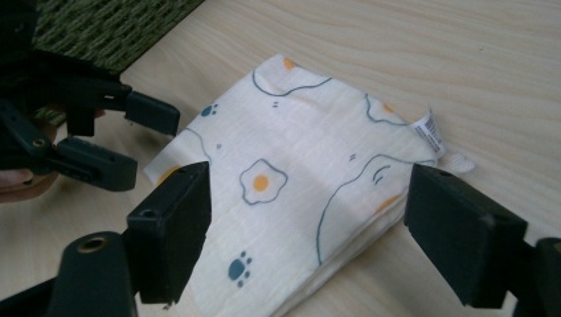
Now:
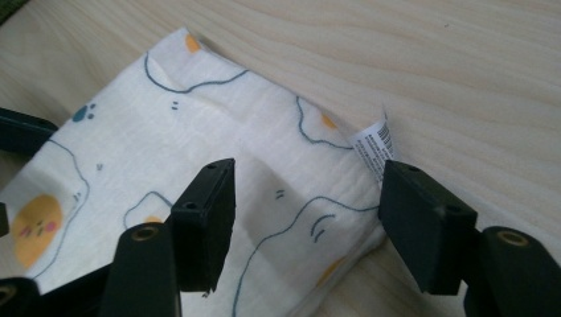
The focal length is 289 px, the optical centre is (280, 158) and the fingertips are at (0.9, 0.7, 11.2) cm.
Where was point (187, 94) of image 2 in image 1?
[285, 96]
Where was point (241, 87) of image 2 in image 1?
[327, 89]
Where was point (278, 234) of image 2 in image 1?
[351, 181]
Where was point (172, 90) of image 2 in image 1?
[273, 94]
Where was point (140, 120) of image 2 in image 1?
[249, 115]
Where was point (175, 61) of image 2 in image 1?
[277, 75]
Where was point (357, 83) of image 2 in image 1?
[409, 91]
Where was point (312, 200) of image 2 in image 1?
[374, 157]
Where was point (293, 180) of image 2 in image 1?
[361, 147]
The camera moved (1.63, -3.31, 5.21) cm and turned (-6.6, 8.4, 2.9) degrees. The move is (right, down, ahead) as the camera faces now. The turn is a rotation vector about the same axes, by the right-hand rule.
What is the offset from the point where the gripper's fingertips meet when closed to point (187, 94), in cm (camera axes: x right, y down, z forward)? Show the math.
In image 1: (285, 96)
Lens distortion: small
With the camera's turn undone = (285, 96) rotated by (6.6, -8.4, -2.9) degrees = (238, 60)
Shift in x = 238 - 187 = 51 px
Pixels from centre = 238 - 280 = -42 px
Depth = (focal length · move right - pixels from centre · move ahead) / shift = (289 · 1.63 - (-42) · 5.21) / 51 = (471.07 - (-218.82)) / 51 = 689.89 / 51 = 13.5 cm
Right of the camera = (x - centre x) · depth / focal length = (187 - 280) · 13.5 / 289 = -4.3 cm
Down from the camera = (y - centre y) · depth / focal length = (94 - 158) · 13.5 / 289 = -3.0 cm
Offset = (right, down, depth) - fingertips = (-4.3, -3.0, 13.5) - (0.9, 0.7, 11.2) = (-5.2, -3.7, 2.3) cm
Between the fingers? no
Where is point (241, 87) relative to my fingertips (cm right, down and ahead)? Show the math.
In image 1: (327, 89)
Lens distortion: small
With the camera's turn undone = (327, 89) rotated by (6.6, -8.4, -2.9) degrees = (281, 52)
Shift in x = 281 - 241 = 40 px
Pixels from centre = 281 - 280 = 1 px
Depth = (focal length · move right - pixels from centre · move ahead) / shift = (289 · 1.63 - 1 · 5.21) / 40 = (471.07 - 5.21) / 40 = 465.86 / 40 = 11.6 cm
Right of the camera = (x - centre x) · depth / focal length = (241 - 280) · 11.6 / 289 = -1.6 cm
Down from the camera = (y - centre y) · depth / focal length = (87 - 158) · 11.6 / 289 = -2.8 cm
Offset = (right, down, depth) - fingertips = (-1.6, -2.8, 11.6) - (0.9, 0.7, 11.2) = (-2.5, -3.5, 0.4) cm
Between the fingers? no
